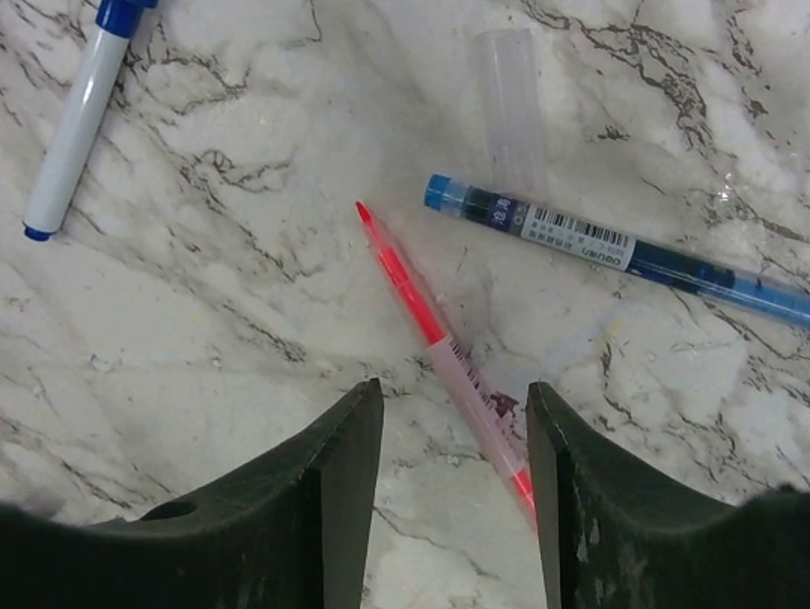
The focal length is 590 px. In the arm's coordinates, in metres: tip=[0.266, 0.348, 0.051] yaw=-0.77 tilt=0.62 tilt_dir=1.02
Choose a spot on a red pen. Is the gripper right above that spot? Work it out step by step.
Red pen: at (503, 451)
Where the gripper would land: (471, 356)
Offset right in the image ~ 0.009 m
Offset up in the image ~ -0.028 m
Image right, in the arm's axes = (cos(yaw), sin(yaw)) = (cos(-0.77), sin(-0.77)) = (0.718, -0.696)
Image up, in the arm's axes = (-sin(yaw), cos(yaw)) = (0.696, 0.718)
Move = offset right * image right + offset up * image up = 0.009 * (0.718, -0.696) + (-0.028) * (0.696, 0.718) = (-0.013, -0.026) m
Goal = tip + move = (0.266, 0.348) + (-0.013, -0.026) = (0.253, 0.322) m
Length of the move = sqrt((-0.013)**2 + (-0.026)**2) = 0.029 m
Lined up (within 0.02 m)? 0.029 >= 0.02, so no
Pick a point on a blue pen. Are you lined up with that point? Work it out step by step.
Blue pen: at (580, 237)
Where the gripper would land: (471, 356)
Offset right in the image ~ 0.031 m
Offset up in the image ~ 0.037 m
Image right, in the arm's axes = (cos(yaw), sin(yaw)) = (cos(-0.77), sin(-0.77)) = (0.718, -0.696)
Image up, in the arm's axes = (-sin(yaw), cos(yaw)) = (0.696, 0.718)
Move = offset right * image right + offset up * image up = 0.031 * (0.718, -0.696) + 0.037 * (0.696, 0.718) = (0.048, 0.005) m
Goal = tip + move = (0.266, 0.348) + (0.048, 0.005) = (0.314, 0.353) m
Length of the move = sqrt(0.048**2 + 0.005**2) = 0.048 m
Lined up (within 0.02 m)? 0.048 >= 0.02, so no
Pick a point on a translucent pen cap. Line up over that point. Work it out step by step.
Translucent pen cap: at (506, 52)
Where the gripper would land: (471, 356)
Offset right in the image ~ 0.010 m
Offset up in the image ~ 0.084 m
Image right, in the arm's axes = (cos(yaw), sin(yaw)) = (cos(-0.77), sin(-0.77)) = (0.718, -0.696)
Image up, in the arm's axes = (-sin(yaw), cos(yaw)) = (0.696, 0.718)
Move = offset right * image right + offset up * image up = 0.010 * (0.718, -0.696) + 0.084 * (0.696, 0.718) = (0.066, 0.053) m
Goal = tip + move = (0.266, 0.348) + (0.066, 0.053) = (0.332, 0.401) m
Length of the move = sqrt(0.066**2 + 0.053**2) = 0.085 m
Lined up before the move (within 0.02 m)? 0.085 >= 0.02, so no
